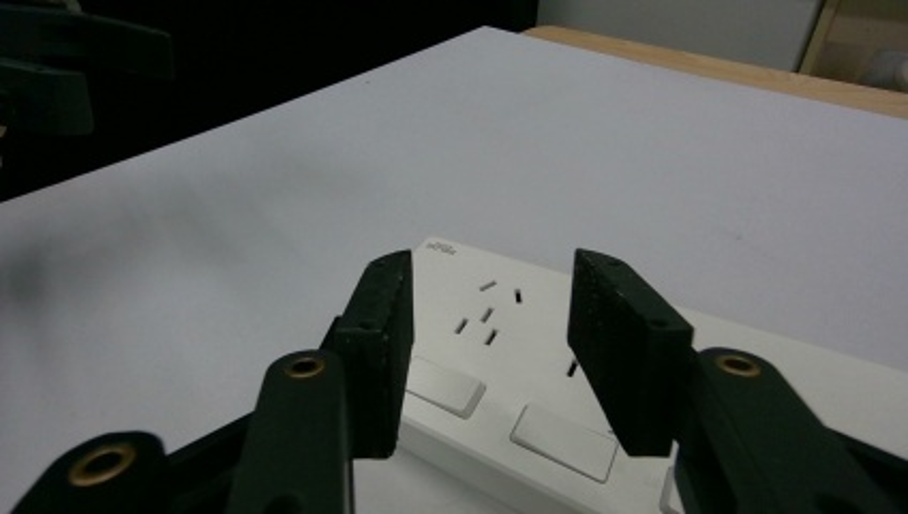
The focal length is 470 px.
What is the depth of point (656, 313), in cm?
7.4
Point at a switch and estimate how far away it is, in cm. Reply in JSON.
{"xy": [547, 433], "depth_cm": 14.2}
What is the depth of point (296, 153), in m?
0.355
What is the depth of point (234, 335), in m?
0.220
